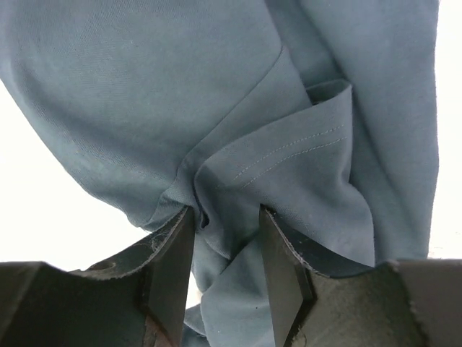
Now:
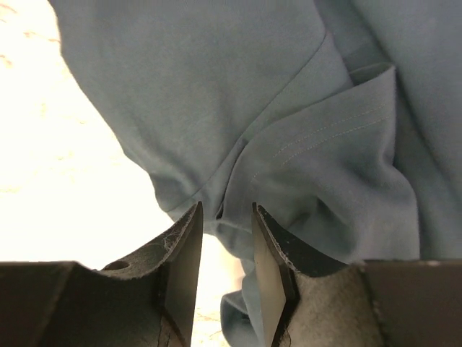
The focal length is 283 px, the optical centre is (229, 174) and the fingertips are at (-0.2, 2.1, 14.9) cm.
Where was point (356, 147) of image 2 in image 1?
[315, 166]
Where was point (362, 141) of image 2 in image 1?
[321, 160]
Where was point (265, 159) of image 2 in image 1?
[225, 180]
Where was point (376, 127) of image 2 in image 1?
[335, 146]
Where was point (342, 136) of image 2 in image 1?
[301, 156]
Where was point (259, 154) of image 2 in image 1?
[218, 174]
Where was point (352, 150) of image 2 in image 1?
[312, 169]
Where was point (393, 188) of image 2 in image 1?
[351, 207]
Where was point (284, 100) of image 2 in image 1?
[239, 116]
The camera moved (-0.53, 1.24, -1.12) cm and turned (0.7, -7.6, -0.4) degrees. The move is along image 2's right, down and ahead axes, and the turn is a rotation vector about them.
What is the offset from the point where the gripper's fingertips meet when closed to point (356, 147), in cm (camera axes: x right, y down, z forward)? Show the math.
Match in image 1: (315, 166)
Lens distortion: small
Without the rotation = (315, 166) rotated by (-0.7, 7.6, 0.4) degrees = (358, 170)
Parallax in y = 170 − 147 = 23 px
Pixels from centre = 170 − 174 = -4 px
Depth = (focal length × move down − pixels from centre × move ahead) ÷ parallax = (283 × 1.24 − (-4) × (-1.12)) ÷ 23 = (350.92 − 4.48) ÷ 23 = 346.44 ÷ 23 = 15.1 cm
Right of the camera = (x − centre x) × depth ÷ focal length = (356 − 229) × 15.1 ÷ 283 = 6.8 cm
Down from the camera = (y − centre y) × depth ÷ focal length = (147 − 174) × 15.1 ÷ 283 = -1.4 cm
Offset = (right, down, depth) − fingertips = (6.8, -1.4, 15.1) − (-0.2, 2.1, 14.9) = (7.0, -3.5, 0.2) cm
Between the fingers? no
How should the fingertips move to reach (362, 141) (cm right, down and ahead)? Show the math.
Match in image 1: (321, 160)
Lens distortion: small
Without the rotation = (321, 160) rotated by (-0.7, 7.6, 0.4) degrees = (365, 164)
Parallax in y = 164 − 141 = 23 px
Pixels from centre = 164 − 174 = -10 px
Depth = (focal length × move down − pixels from centre × move ahead) ÷ parallax = (283 × 1.24 − (-10) × (-1.12)) ÷ 23 = (350.92 − 11.2) ÷ 23 = 339.72 ÷ 23 = 14.8 cm
Right of the camera = (x − centre x) × depth ÷ focal length = (362 − 229) × 14.8 ÷ 283 = 7.0 cm
Down from the camera = (y − centre y) × depth ÷ focal length = (141 − 174) × 14.8 ÷ 283 = -1.7 cm
Offset = (right, down, depth) − fingertips = (7.0, -1.7, 14.8) − (-0.2, 2.1, 14.9) = (7.2, -3.8, -0.1) cm
Between the fingers? no
